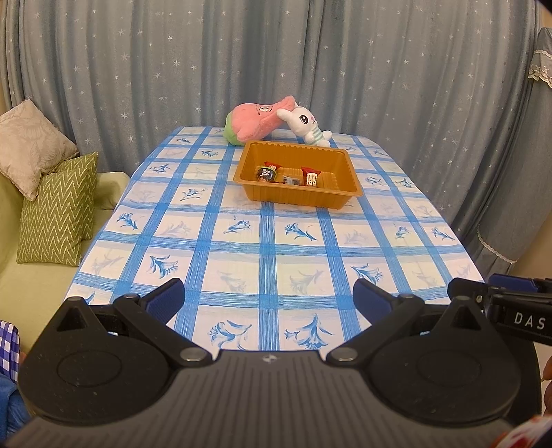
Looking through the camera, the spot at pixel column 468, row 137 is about 99 centimeters away.
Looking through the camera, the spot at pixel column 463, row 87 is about 87 centimeters away.
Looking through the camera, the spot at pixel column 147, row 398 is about 4 centimeters away.
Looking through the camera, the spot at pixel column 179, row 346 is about 6 centimeters away.
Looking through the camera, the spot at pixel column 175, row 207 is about 54 centimeters away.
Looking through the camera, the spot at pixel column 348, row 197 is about 54 centimeters away.
